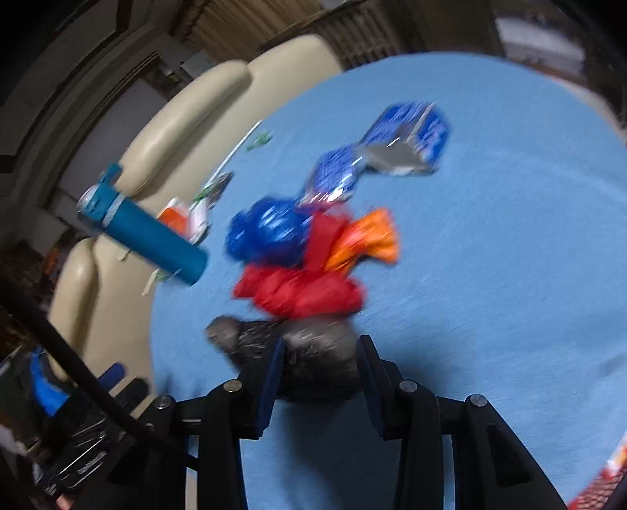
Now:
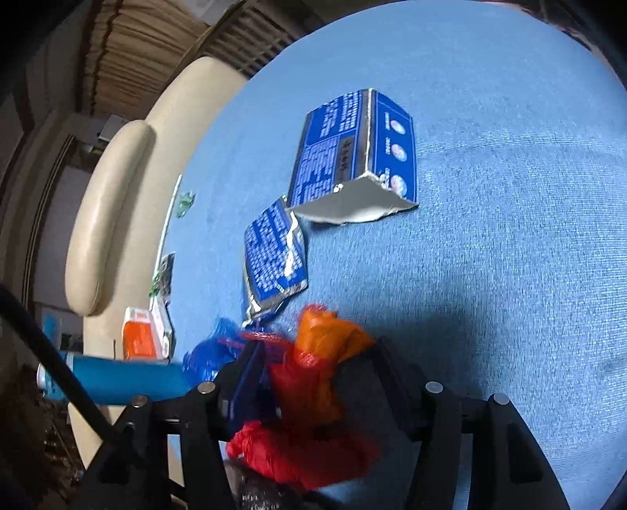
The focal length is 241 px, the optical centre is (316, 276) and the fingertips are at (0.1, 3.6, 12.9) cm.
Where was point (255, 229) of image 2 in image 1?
[328, 156]
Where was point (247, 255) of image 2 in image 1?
[314, 170]
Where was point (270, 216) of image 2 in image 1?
[341, 153]
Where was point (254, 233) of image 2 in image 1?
[326, 158]
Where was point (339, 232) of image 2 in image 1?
[379, 177]
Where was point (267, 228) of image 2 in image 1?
[336, 158]
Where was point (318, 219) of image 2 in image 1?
[373, 158]
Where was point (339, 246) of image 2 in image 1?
[377, 184]
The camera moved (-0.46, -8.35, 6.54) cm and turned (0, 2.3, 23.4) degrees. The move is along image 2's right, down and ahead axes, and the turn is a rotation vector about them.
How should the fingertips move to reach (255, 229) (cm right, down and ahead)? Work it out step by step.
Same point in image 1: (328, 156)
Lens distortion: too large to triangulate
Estimated depth ≈ 16.9 cm
Right of the camera ≈ -4.5 cm
Down from the camera ≈ -3.4 cm
Offset = (right, down, depth) - fingertips = (-4.5, -3.4, 16.9) - (0.1, 3.6, 12.9) = (-4.6, -7.0, 4.0) cm
Between the fingers? no
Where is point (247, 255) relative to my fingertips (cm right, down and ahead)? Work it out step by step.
Same point in image 1: (314, 170)
Lens distortion: too large to triangulate
Estimated depth ≈ 17.1 cm
Right of the camera ≈ -5.1 cm
Down from the camera ≈ -1.5 cm
Offset = (right, down, depth) - fingertips = (-5.1, -1.5, 17.1) - (0.1, 3.6, 12.9) = (-5.2, -5.1, 4.2) cm
Between the fingers? no
